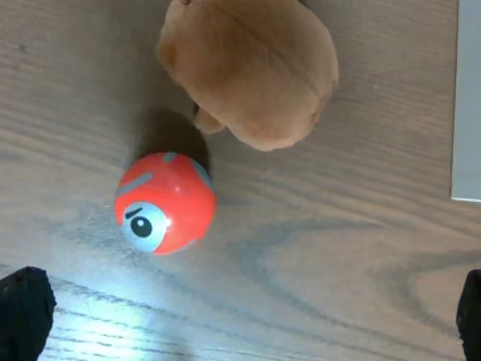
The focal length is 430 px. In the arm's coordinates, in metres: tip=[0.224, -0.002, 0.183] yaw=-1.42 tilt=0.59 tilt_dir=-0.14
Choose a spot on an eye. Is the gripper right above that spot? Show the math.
Eye: pixel (144, 224)
Where the gripper would land: (196, 228)
Gap right in the picture ~ -0.028 m
Gap up in the picture ~ 0.002 m
Picture right, in the arm's axes = (cos(yaw), sin(yaw)) = (cos(-1.42), sin(-1.42)) = (0.150, -0.989)
Picture up, in the arm's axes = (-sin(yaw), cos(yaw)) = (0.989, 0.150)
Move = gap right * picture right + gap up * picture up = -0.028 * (0.150, -0.989) + 0.002 * (0.989, 0.150) = (-0.002, 0.028) m
Goal = tip + move = (0.224, -0.002) + (-0.002, 0.028) = (0.222, 0.026) m
Distance to move = sqrt((-0.002)**2 + 0.028**2) = 0.028 m
Lined up (within 0.02 m)? 0.028 >= 0.02, so no
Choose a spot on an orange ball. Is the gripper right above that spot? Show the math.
Orange ball: pixel (164, 206)
Where the gripper would land: (196, 228)
Gap right in the picture ~ -0.018 m
Gap up in the picture ~ 0.012 m
Picture right, in the arm's axes = (cos(yaw), sin(yaw)) = (cos(-1.42), sin(-1.42)) = (0.150, -0.989)
Picture up, in the arm's axes = (-sin(yaw), cos(yaw)) = (0.989, 0.150)
Move = gap right * picture right + gap up * picture up = -0.018 * (0.150, -0.989) + 0.012 * (0.989, 0.150) = (0.009, 0.020) m
Goal = tip + move = (0.224, -0.002) + (0.009, 0.020) = (0.233, 0.018) m
Distance to move = sqrt(0.009**2 + 0.020**2) = 0.022 m
Lined up (within 0.02 m)? 0.022 >= 0.02, so no
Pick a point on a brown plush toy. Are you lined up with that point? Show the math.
Brown plush toy: pixel (247, 47)
Where the gripper would land: (196, 228)
Gap right in the picture ~ 0.022 m
Gap up in the picture ~ 0.095 m
Picture right, in the arm's axes = (cos(yaw), sin(yaw)) = (cos(-1.42), sin(-1.42)) = (0.150, -0.989)
Picture up, in the arm's axes = (-sin(yaw), cos(yaw)) = (0.989, 0.150)
Move = gap right * picture right + gap up * picture up = 0.022 * (0.150, -0.989) + 0.095 * (0.989, 0.150) = (0.097, -0.008) m
Goal = tip + move = (0.224, -0.002) + (0.097, -0.008) = (0.321, -0.010) m
Distance to move = sqrt(0.097**2 + (-0.008)**2) = 0.097 m
Lined up (within 0.02 m)? 0.097 >= 0.02, so no
